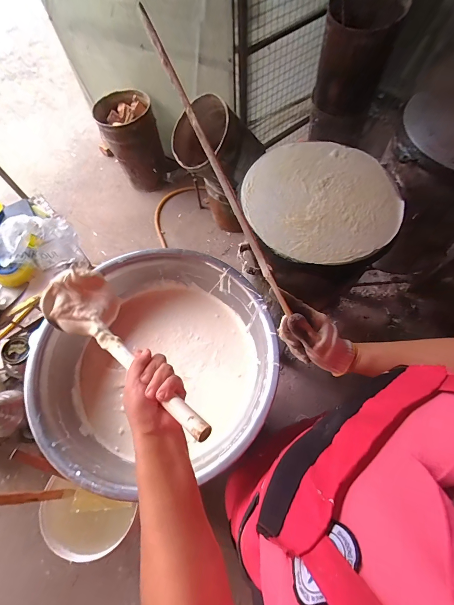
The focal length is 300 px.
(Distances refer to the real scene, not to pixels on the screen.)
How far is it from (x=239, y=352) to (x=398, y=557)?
0.619 m

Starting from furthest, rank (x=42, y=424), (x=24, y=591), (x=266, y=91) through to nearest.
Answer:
1. (x=266, y=91)
2. (x=24, y=591)
3. (x=42, y=424)

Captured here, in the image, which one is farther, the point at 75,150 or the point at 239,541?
the point at 75,150

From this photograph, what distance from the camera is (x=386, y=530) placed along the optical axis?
0.662 ft

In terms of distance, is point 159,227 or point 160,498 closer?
point 160,498

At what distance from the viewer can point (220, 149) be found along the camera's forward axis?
47.52 inches

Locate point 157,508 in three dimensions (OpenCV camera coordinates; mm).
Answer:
(-73, 216, 309)

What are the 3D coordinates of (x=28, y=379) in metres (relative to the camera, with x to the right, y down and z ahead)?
(-0.445, 0.173, 0.663)

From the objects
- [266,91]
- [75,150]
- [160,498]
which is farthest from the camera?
[75,150]

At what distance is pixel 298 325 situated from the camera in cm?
41.8

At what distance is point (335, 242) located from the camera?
27.38 inches

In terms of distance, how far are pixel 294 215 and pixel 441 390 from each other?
52.4cm

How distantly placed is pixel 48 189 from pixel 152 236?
101.2 cm

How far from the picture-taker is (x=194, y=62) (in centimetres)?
148.3

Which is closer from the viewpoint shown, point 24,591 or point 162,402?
point 162,402

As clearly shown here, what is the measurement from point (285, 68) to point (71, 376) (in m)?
1.994

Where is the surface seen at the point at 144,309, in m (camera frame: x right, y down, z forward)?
(-0.237, 0.020, 0.848)

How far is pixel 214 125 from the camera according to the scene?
4.808ft

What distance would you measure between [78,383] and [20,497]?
0.324 m

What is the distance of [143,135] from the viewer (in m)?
1.695

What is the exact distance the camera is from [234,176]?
1.352 meters

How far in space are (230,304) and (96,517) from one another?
0.691 meters

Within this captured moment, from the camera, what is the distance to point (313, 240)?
0.697m
